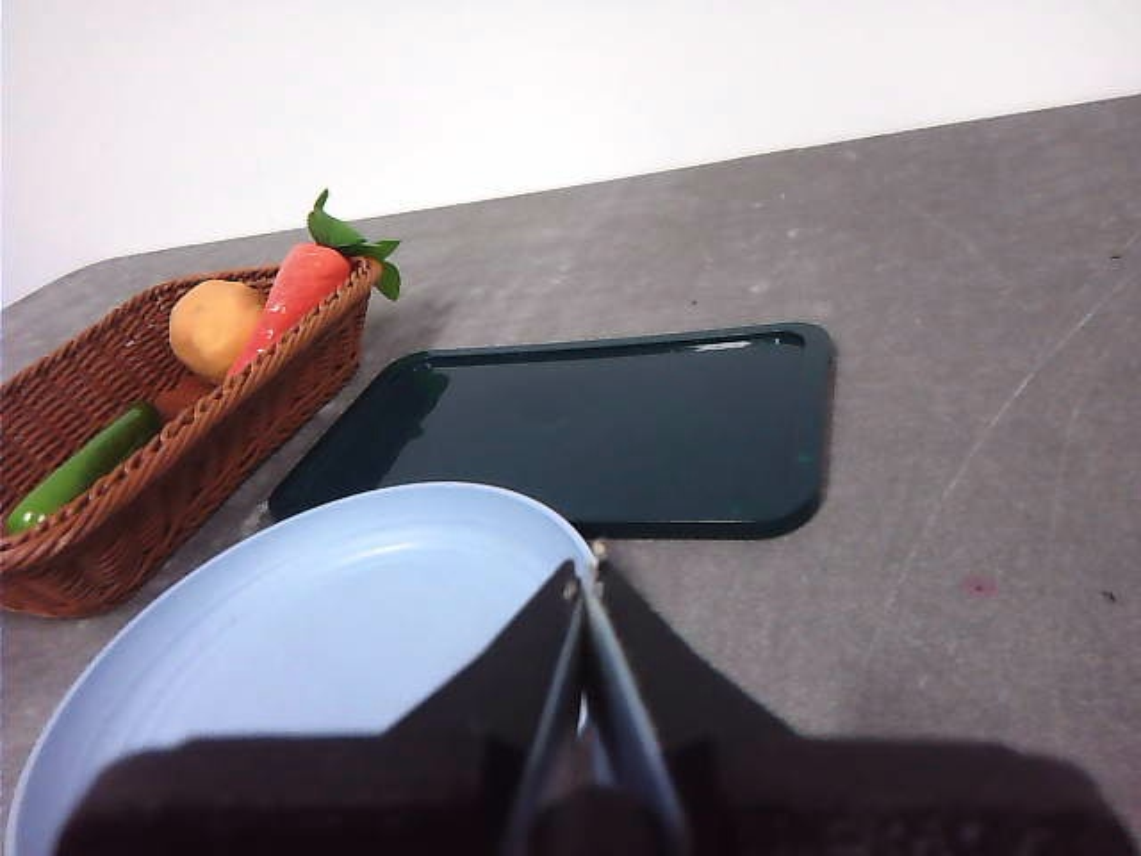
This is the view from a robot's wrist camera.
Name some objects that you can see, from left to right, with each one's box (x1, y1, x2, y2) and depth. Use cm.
- brown wicker basket: [0, 259, 380, 617], 32.9 cm
- green cucumber: [5, 401, 162, 535], 45.0 cm
- yellow potato: [169, 280, 264, 383], 48.3 cm
- red carrot: [226, 191, 399, 376], 47.8 cm
- black tray: [269, 323, 834, 539], 36.5 cm

